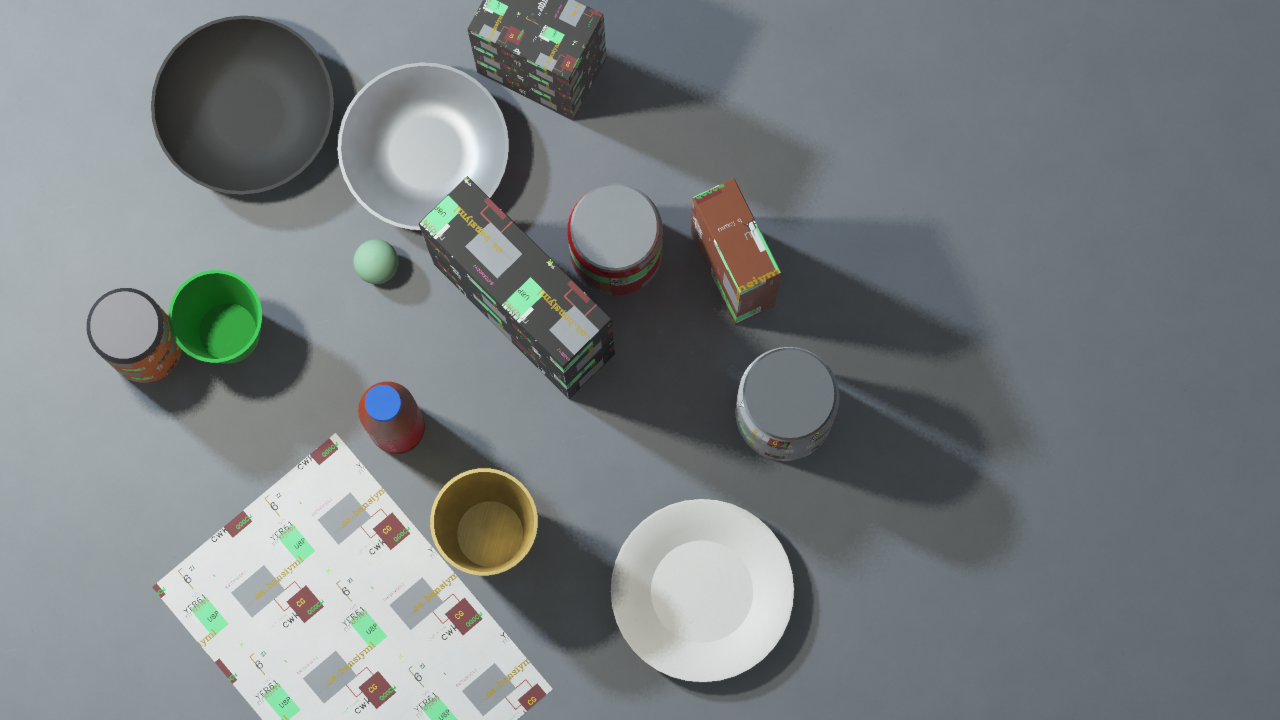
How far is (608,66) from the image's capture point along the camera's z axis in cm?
301.8

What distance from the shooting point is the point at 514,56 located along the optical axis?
287.0cm

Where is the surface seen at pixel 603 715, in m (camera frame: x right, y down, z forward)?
(-0.032, 0.310, 2.933)

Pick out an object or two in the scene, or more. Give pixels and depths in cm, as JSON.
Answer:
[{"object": "box", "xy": [518, 287], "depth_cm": 278.9}]

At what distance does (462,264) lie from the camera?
2.792 metres

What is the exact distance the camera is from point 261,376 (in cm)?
297.9

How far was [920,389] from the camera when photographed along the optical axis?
9.757ft

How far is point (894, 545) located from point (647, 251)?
1.132 ft

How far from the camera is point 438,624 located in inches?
115.96

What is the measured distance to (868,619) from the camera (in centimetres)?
294.4

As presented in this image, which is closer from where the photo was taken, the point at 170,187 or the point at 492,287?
the point at 492,287

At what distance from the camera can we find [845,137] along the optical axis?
3008 millimetres

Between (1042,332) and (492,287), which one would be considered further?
(1042,332)

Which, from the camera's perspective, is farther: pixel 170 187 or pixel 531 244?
pixel 170 187

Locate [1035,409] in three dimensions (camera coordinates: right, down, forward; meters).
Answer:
(0.350, 0.044, 2.971)

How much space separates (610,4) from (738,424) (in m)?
0.402

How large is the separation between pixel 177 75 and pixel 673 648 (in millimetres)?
674

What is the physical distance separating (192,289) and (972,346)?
27.09 inches
